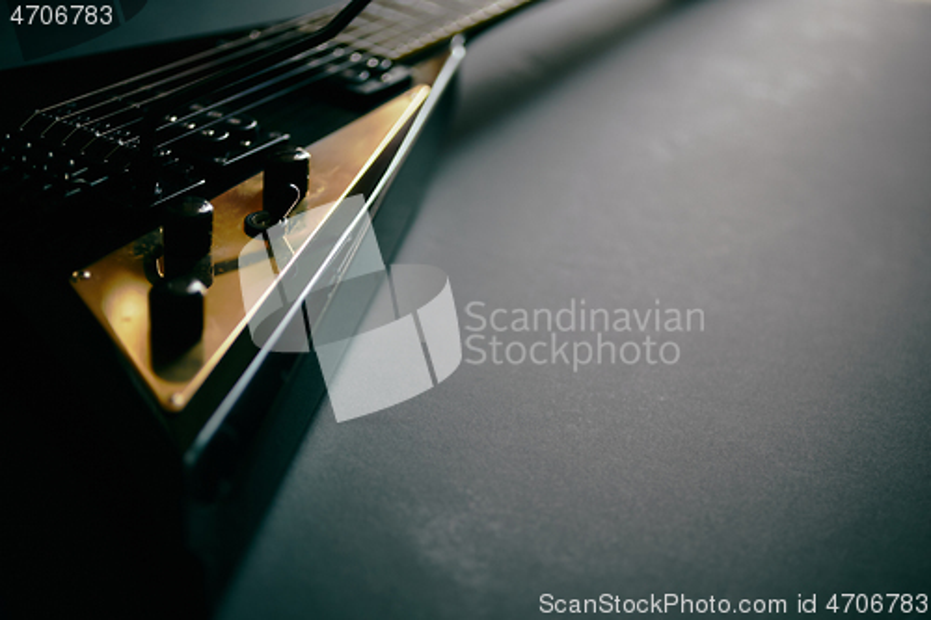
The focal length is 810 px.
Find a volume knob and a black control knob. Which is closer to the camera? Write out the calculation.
Volume knob: at (187, 235), depth ≈ 21.4 cm
Black control knob: at (175, 317), depth ≈ 19.4 cm
Compare the depths: 19.4 < 21.4
Closer to the camera: black control knob
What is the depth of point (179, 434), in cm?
18.7
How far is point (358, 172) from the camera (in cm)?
26.9
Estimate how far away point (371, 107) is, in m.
0.314
